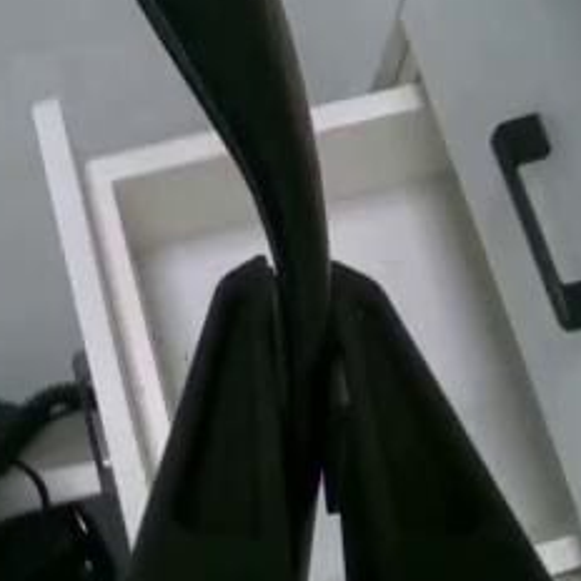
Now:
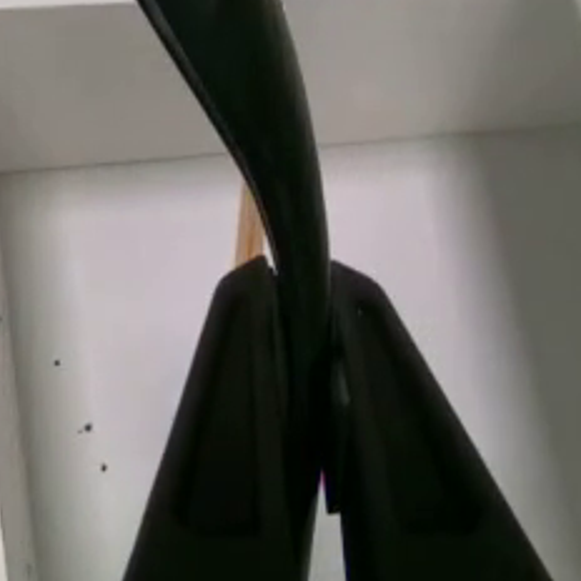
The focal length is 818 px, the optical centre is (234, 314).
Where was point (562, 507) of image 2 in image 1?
[515, 415]
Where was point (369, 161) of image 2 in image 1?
[367, 206]
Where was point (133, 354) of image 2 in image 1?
hidden
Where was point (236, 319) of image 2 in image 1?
on the gripper
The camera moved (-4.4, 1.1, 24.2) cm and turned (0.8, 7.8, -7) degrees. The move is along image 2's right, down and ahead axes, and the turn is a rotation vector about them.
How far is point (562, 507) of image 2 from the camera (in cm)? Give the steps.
Match in image 1: (515, 415)
Lens distortion: small
Corrected for the turn = (515, 415) rotated by (-0.8, -7.8, 7) degrees = (382, 449)
Disparity in x = 382 - 562 = -180 px
Pixels from centre = 382 - 234 = 148 px
Depth = (focal length · move right - pixels from centre · move ahead) / disparity = (818 · (-4.4) - 148 · 24.2) / (-180) = (-3599.2 - 3581.6) / (-180) = -7180.8 / (-180) = 39.9 cm
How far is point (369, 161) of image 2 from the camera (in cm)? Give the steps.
Match in image 1: (367, 206)
Lens distortion: small
Corrected for the turn = (367, 206) rotated by (-0.8, -7.8, 7) degrees = (266, 229)
Disparity in x = 266 - 369 = -103 px
Pixels from centre = 266 - 234 = 32 px
Depth = (focal length · move right - pixels from centre · move ahead) / disparity = (818 · (-4.4) - 32 · 24.2) / (-103) = (-3599.2 - 774.4) / (-103) = -4373.6 / (-103) = 42.5 cm
